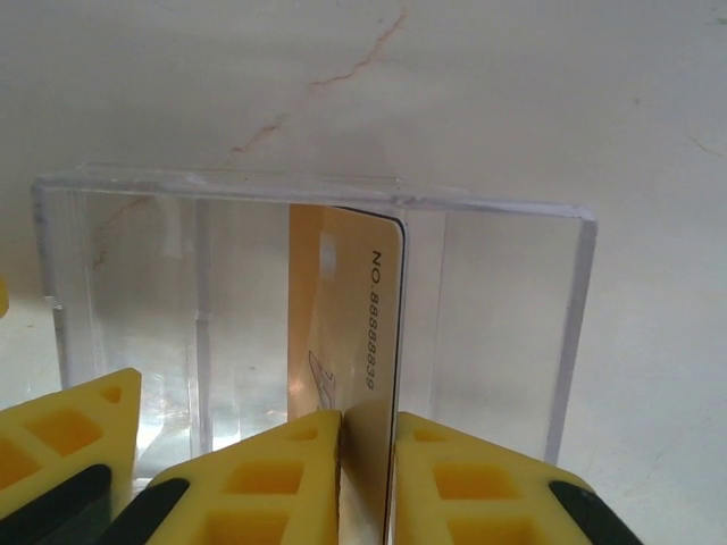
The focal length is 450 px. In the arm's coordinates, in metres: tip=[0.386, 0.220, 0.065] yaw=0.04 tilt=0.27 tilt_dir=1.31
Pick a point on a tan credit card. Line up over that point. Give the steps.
Tan credit card: pixel (347, 252)
Where the gripper would land: (367, 432)
Offset right in the image ≈ -0.004 m
Offset up in the image ≈ 0.038 m
Image right, in the arm's axes = (cos(yaw), sin(yaw)) = (cos(0.04), sin(0.04)) = (0.999, 0.040)
Image up, in the arm's axes = (-sin(yaw), cos(yaw)) = (-0.040, 0.999)
Move = offset right × image right + offset up × image up = -0.004 × (0.999, 0.040) + 0.038 × (-0.040, 0.999) = (-0.006, 0.038) m
Goal = tip + move = (0.386, 0.220) + (-0.006, 0.038) = (0.380, 0.258) m
Distance to move = √((-0.006)² + 0.038²) = 0.038 m
Lined up before moving (within 0.02 m)? 0.038 ≥ 0.02, so no
